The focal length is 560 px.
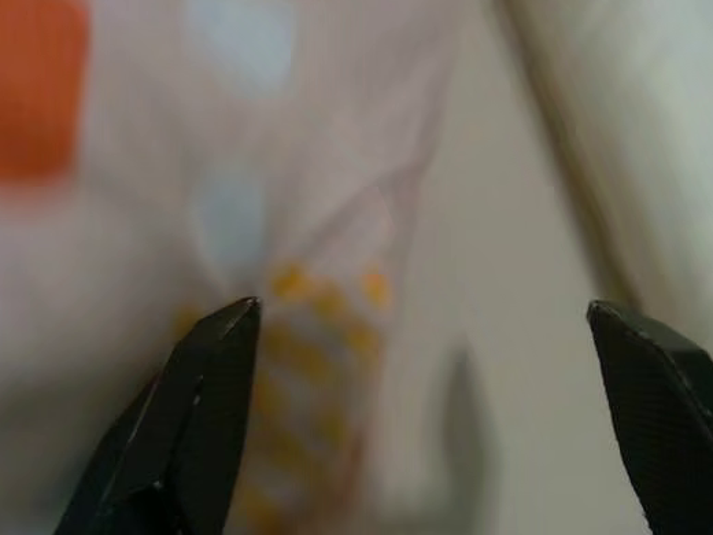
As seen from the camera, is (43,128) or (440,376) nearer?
(43,128)

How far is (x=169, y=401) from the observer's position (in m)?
0.077

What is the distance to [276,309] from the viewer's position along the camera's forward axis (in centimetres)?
12.4

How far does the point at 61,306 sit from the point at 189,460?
2.9cm

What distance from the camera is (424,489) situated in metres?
0.181

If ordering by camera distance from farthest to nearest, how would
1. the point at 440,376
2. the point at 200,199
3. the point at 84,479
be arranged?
the point at 440,376
the point at 200,199
the point at 84,479

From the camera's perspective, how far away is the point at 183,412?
0.076 m

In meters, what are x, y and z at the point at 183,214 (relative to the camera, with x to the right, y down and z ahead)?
(-0.031, -0.009, 0.100)

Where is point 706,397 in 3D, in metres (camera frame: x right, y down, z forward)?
(0.049, 0.018, 0.077)

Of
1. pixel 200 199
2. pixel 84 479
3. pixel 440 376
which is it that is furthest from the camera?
pixel 440 376

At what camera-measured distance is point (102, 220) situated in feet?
0.285

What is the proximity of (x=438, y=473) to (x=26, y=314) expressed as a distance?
14.2cm

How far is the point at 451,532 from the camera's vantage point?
18.0 centimetres

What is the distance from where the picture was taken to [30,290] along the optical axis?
0.080 metres

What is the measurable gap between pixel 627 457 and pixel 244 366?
6.8cm

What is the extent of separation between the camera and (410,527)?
0.577 ft

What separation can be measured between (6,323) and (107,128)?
3.4 cm

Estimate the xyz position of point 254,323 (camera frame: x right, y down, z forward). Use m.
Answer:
(-0.017, 0.009, 0.096)

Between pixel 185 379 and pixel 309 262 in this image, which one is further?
pixel 309 262

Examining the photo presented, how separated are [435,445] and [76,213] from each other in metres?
0.140

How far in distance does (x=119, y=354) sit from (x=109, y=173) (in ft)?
0.094

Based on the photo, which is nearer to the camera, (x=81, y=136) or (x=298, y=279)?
(x=81, y=136)

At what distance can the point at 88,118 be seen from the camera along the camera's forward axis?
0.088 metres
